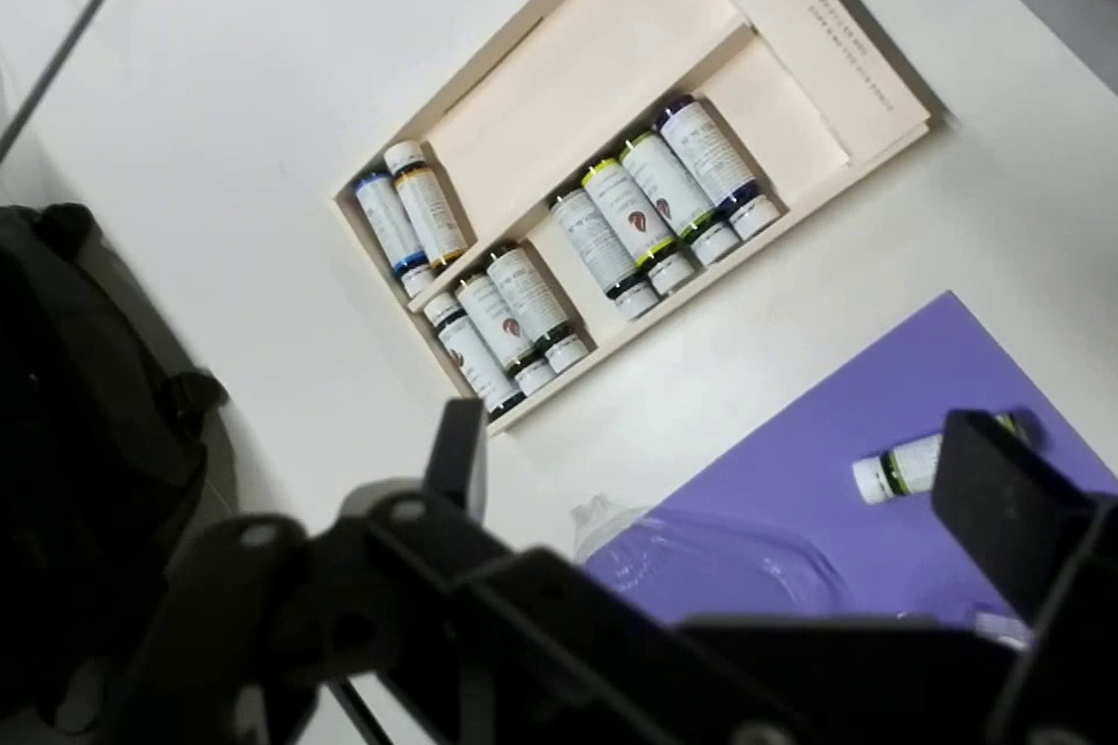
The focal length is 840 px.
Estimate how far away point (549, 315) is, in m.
0.48
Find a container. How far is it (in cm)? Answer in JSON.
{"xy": [521, 285], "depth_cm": 47.9}
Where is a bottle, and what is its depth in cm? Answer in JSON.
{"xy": [684, 124], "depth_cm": 43.0}
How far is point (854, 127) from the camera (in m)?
0.40
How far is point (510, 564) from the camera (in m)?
0.10
